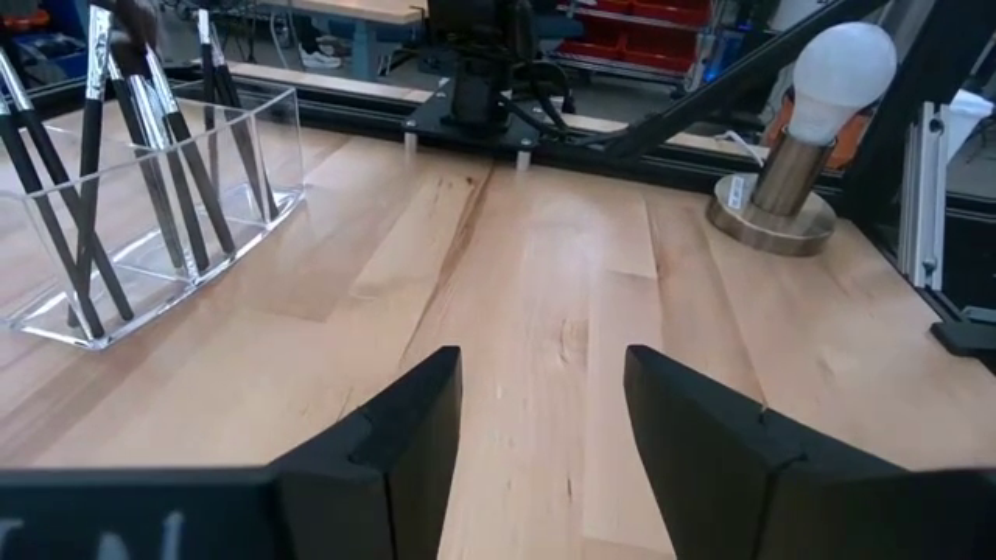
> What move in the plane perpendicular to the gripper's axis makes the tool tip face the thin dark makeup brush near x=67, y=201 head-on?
left by 18.8 cm, then up by 1.8 cm
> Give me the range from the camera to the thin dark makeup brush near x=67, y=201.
20.4 cm
